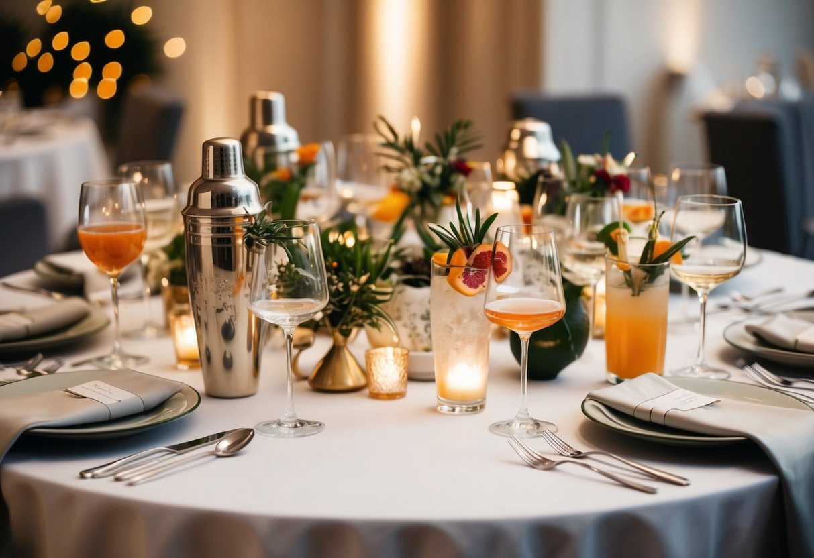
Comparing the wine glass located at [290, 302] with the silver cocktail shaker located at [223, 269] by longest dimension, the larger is the silver cocktail shaker.
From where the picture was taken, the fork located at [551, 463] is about 124 cm away.
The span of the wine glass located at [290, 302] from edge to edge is 7 cm.
